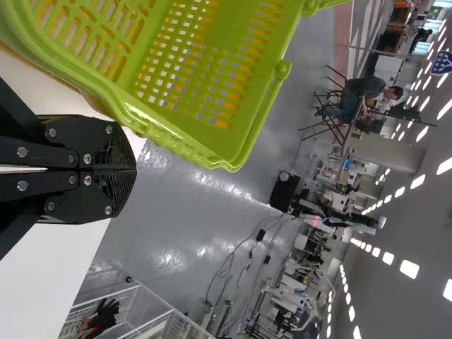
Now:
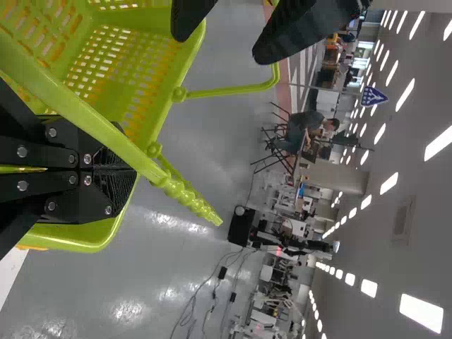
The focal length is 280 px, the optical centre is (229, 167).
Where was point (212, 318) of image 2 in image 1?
[246, 275]
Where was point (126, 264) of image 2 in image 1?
[178, 214]
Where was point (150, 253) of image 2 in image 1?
[198, 206]
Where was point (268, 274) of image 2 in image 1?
[302, 243]
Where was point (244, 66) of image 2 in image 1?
[304, 22]
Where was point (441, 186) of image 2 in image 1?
out of view
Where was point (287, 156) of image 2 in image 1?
[338, 125]
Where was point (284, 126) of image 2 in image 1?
[337, 93]
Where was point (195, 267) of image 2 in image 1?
[237, 226]
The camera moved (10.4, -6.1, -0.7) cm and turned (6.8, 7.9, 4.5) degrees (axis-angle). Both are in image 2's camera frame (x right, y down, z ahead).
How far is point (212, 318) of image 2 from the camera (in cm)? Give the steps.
In image 1: (246, 275)
Lens distortion: small
With the camera's turn undone = (246, 275) rotated by (-6.8, -7.9, -4.5) degrees = (217, 315)
Disparity in x = 217 - 212 = 5 px, too small to triangulate
Depth ≈ 456.7 cm
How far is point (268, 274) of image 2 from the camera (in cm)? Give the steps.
In image 1: (302, 243)
Lens distortion: small
With the camera's turn undone = (302, 243) rotated by (-6.8, -7.9, -4.5) degrees = (271, 273)
Disparity in x = 271 - 268 = 3 px, too small to triangulate
Depth ≈ 874.8 cm
